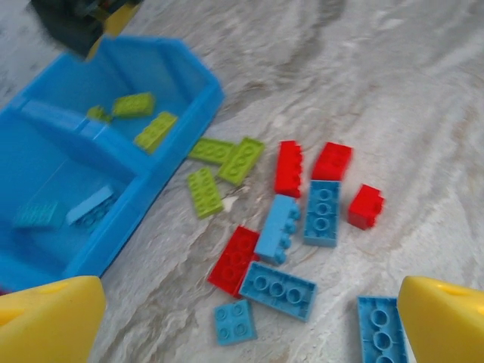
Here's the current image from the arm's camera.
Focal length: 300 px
- In image terms, which way, right or left, should the gripper shift to go from the yellow-green brick at (206, 196) over to the sorted light-blue brick at (290, 294)?
A. right
B. left
- A
- If the robot collected items in top-down order as shown in the photo, which of the red lego at (228, 274) or the yellow-green brick at (206, 196) would be collected later?
A. the red lego
B. the yellow-green brick
- A
- A list of the two items meant to run from left to right was accidentally written right to left. Which item heads that mistaken list, the sorted light-blue brick at (290, 294) or the yellow-green brick at (206, 196)?
A. the yellow-green brick
B. the sorted light-blue brick
- B
